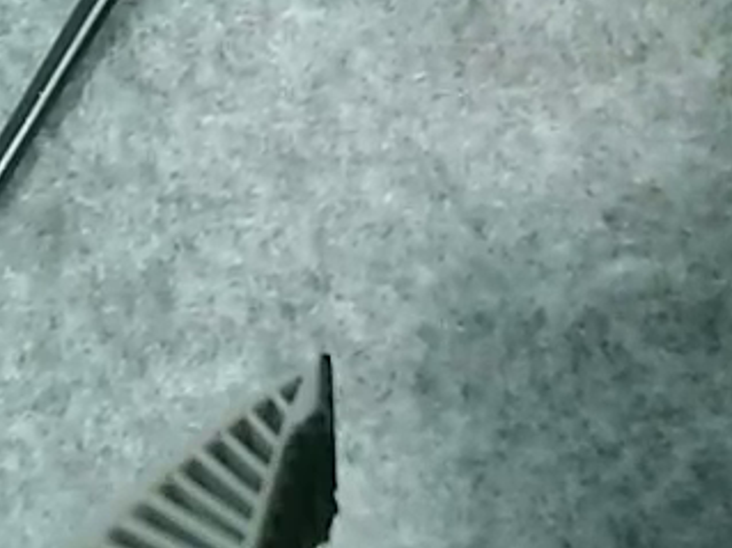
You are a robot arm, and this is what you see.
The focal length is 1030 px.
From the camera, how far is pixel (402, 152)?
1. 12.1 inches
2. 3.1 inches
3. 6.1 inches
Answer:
3. 6.1 inches
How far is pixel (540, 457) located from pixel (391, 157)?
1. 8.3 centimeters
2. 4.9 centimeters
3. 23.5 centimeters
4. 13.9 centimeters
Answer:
2. 4.9 centimeters
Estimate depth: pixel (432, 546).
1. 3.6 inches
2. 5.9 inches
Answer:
2. 5.9 inches
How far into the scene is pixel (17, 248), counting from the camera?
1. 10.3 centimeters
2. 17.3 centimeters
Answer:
2. 17.3 centimeters
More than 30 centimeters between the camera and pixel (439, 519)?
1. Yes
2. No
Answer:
2. No
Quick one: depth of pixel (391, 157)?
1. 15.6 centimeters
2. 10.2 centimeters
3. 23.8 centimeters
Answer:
1. 15.6 centimeters
